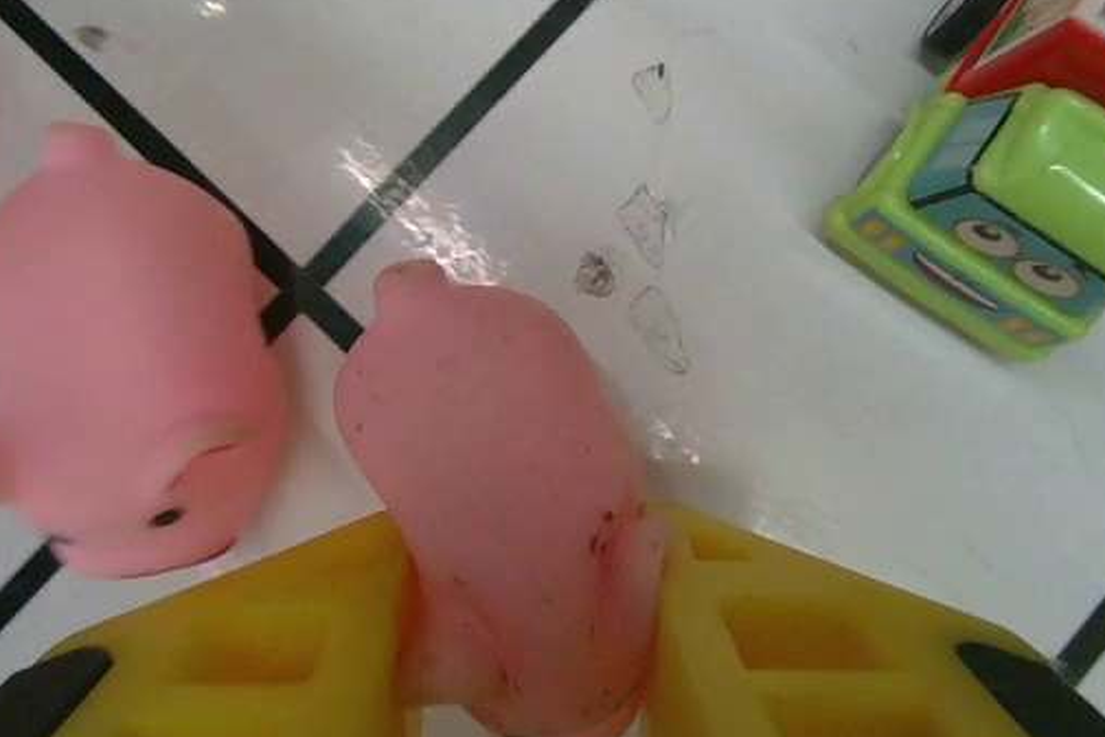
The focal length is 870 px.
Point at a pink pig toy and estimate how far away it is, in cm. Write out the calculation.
Location: (128, 428)
Opposite edges: (44, 531), (206, 195)
Apparent size = sqrt((206 - 44)^2 + (531 - 195)^2) = 373 px
Real size: about 3.8 cm
Depth = focal length * real size / apparent size = 870 * 3.8 / 373 = 8.9 cm
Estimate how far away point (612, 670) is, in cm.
7.6
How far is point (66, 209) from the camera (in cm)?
8.9
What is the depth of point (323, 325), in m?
0.111
